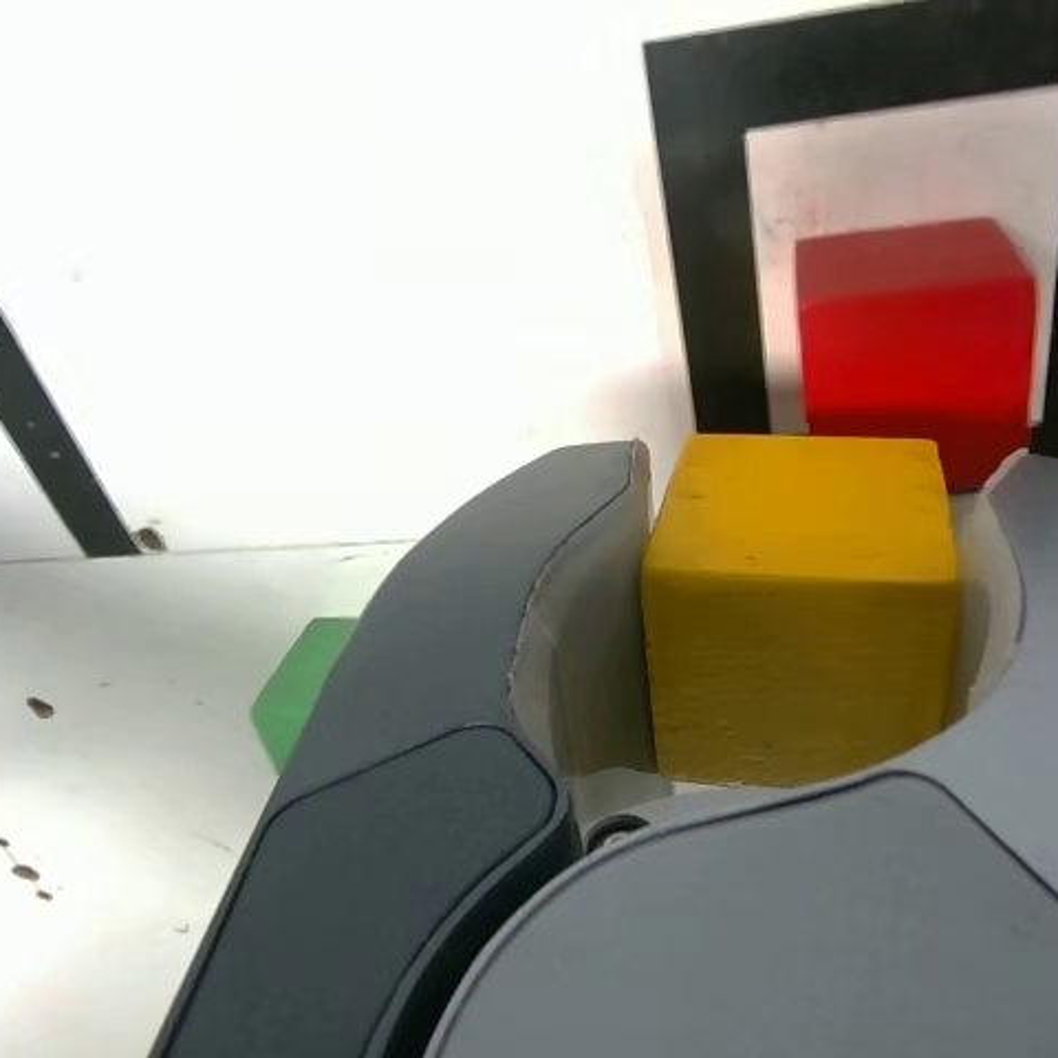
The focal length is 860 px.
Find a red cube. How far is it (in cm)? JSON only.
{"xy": [922, 342], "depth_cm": 14.7}
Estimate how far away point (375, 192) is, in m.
0.19
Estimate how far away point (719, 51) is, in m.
0.16
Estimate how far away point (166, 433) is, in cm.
22.8
